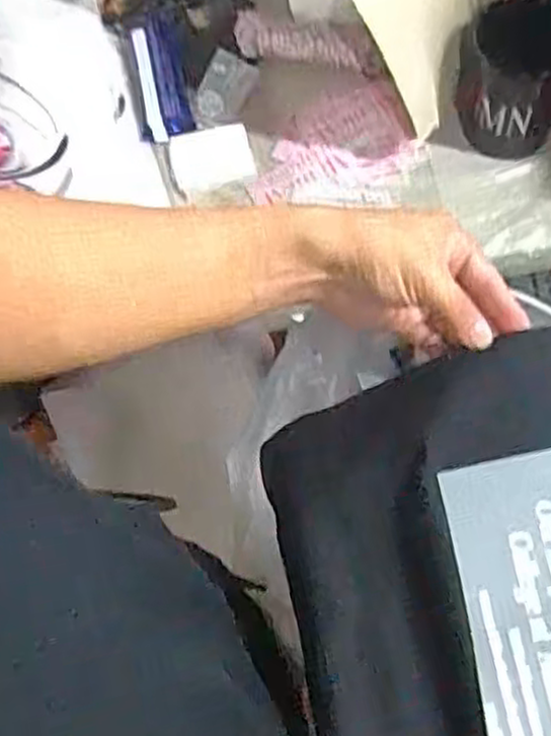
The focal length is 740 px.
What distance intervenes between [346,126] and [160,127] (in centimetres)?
17.0

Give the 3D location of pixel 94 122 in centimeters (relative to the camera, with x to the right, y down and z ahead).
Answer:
(-16.0, -22.0, 75.3)

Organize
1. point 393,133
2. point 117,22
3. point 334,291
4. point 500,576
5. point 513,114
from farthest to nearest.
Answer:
1. point 117,22
2. point 393,133
3. point 513,114
4. point 334,291
5. point 500,576

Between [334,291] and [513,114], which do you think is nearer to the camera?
[334,291]

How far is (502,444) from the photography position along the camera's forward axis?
1.409ft

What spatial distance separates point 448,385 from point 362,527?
0.10 m

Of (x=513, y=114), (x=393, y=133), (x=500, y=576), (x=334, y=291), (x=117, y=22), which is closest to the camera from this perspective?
(x=500, y=576)

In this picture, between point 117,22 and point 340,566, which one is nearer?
point 340,566

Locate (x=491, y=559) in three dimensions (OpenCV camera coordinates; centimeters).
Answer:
(12.5, 11.0, 40.6)

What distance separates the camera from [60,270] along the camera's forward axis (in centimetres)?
39.0

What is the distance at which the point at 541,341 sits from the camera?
1.423 feet

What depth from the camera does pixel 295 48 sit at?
0.73 m

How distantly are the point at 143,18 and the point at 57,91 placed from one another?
0.10 metres

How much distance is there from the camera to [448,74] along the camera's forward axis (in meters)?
0.67

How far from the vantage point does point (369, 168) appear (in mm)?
693

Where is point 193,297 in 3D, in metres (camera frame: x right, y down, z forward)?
(-0.041, -0.036, 0.418)

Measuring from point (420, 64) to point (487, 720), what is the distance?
0.51 metres

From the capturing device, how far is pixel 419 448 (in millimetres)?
431

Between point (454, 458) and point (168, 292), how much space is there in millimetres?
186

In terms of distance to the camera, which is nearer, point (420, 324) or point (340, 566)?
point (340, 566)

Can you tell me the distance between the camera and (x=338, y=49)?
2.378 feet

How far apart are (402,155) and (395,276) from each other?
1.002 ft

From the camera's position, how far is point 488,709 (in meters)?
0.37
